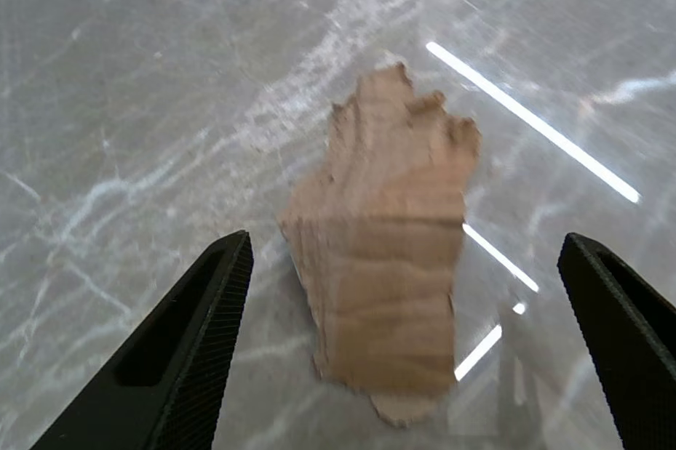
Before I do anything, I need to know how wide the tan kraft paper scrap is. [inches] Roughly is fine.
2

If you measured the tan kraft paper scrap with a tape, what would you get along its longest side, in inches? Roughly is fine.
4

What distance separates the tan kraft paper scrap from the camera, in inches? Roughly is fine.
5

